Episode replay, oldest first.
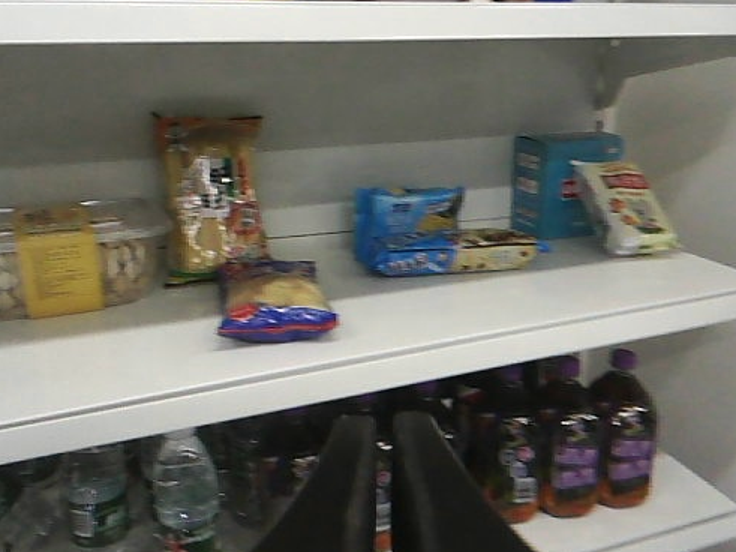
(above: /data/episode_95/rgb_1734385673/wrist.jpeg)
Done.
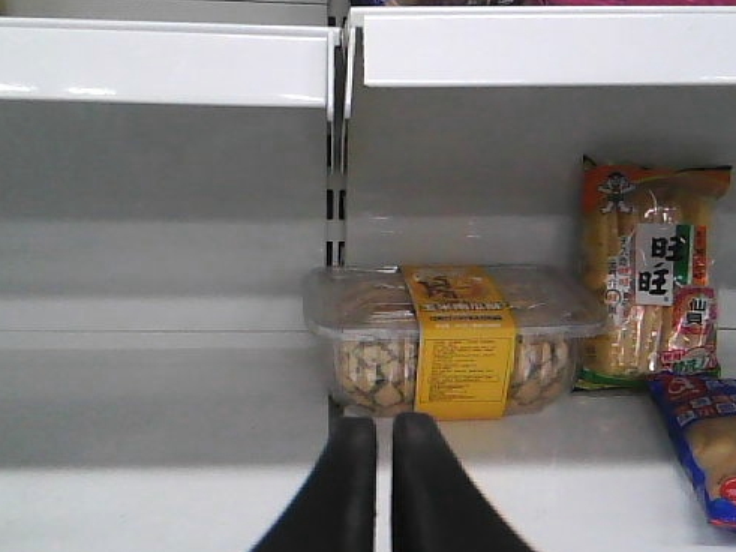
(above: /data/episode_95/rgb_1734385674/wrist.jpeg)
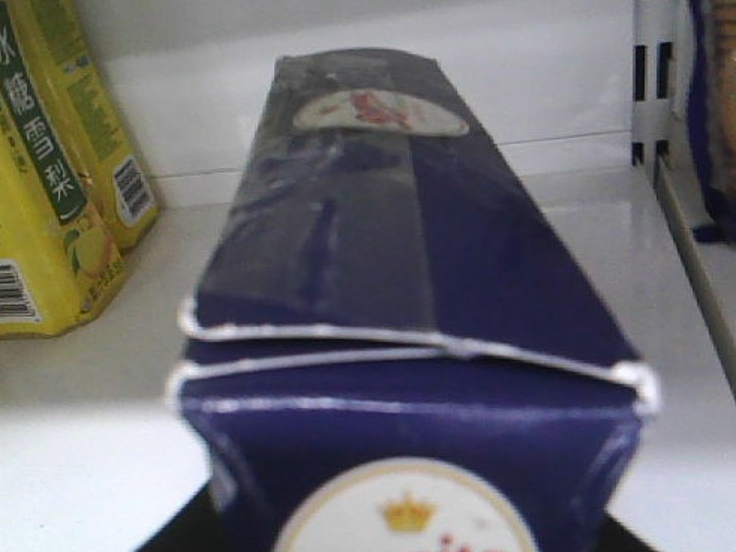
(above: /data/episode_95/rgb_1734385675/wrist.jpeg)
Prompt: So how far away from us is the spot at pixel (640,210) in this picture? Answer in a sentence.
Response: I'd say 13.6 inches.

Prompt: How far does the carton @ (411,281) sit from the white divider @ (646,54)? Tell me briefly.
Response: Approximately 13.0 inches.

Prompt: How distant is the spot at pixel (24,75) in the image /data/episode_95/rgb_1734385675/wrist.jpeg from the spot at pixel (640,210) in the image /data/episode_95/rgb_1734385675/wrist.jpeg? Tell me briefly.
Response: Looks like 10.8 inches.

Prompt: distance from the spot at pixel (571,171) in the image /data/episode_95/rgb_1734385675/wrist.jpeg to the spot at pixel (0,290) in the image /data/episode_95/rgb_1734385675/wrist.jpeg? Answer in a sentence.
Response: They're about 11.0 inches apart.

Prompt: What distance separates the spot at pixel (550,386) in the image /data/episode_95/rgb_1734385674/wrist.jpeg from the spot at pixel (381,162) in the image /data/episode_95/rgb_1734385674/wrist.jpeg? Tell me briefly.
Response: Around 9.6 inches.

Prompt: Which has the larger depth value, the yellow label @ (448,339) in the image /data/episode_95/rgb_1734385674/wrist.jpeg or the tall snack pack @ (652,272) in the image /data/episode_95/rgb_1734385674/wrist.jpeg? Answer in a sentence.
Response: It would be the tall snack pack.

